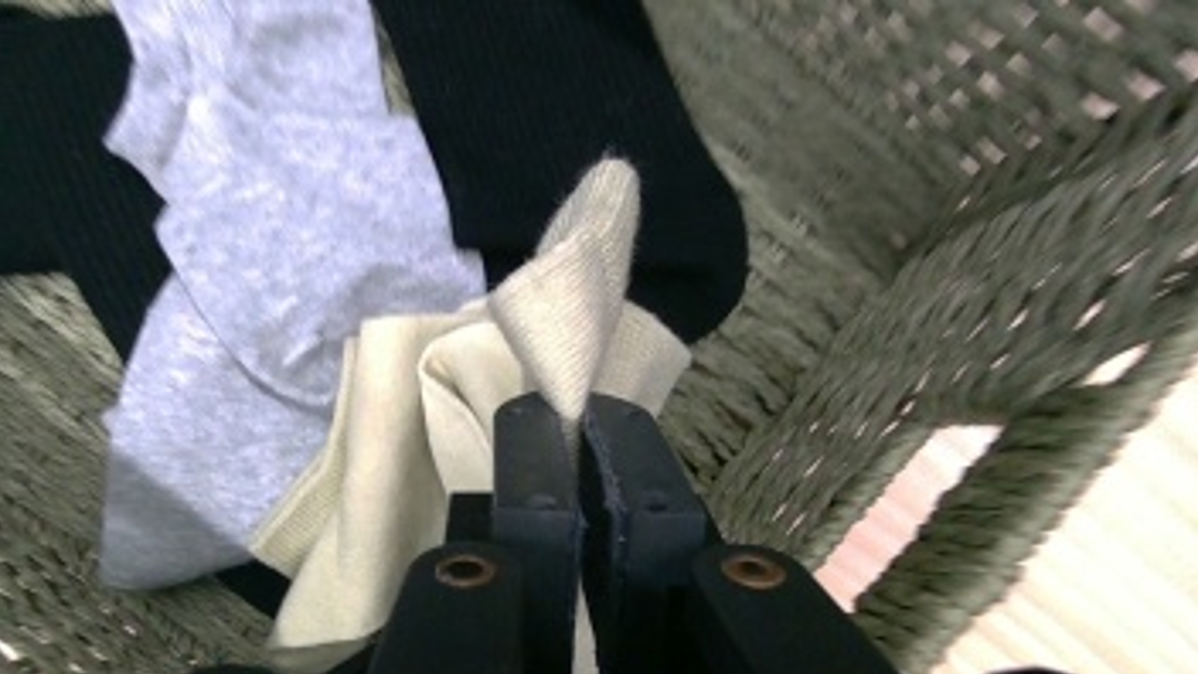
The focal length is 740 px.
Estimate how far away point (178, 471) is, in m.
0.194
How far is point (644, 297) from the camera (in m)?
0.213
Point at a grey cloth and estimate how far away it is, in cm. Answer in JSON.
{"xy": [304, 239], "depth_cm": 19.2}
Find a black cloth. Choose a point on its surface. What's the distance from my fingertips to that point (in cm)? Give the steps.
Where the fingertips would meet: pixel (561, 451), depth ≈ 11.2 cm
Black cloth: pixel (542, 86), depth ≈ 21.0 cm
Forward = object depth - fingertip depth = 21.0 - 11.2 = 9.8 cm
Right of the fingertips ≈ 0.3 cm
Down from the fingertips ≈ -9.8 cm
Distance = sqrt(forward^2 + right^2 + down^2) = sqrt(9.8^2 + 0.3^2 + (-9.8)^2) = 13.9 cm
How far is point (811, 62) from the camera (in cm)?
21.7
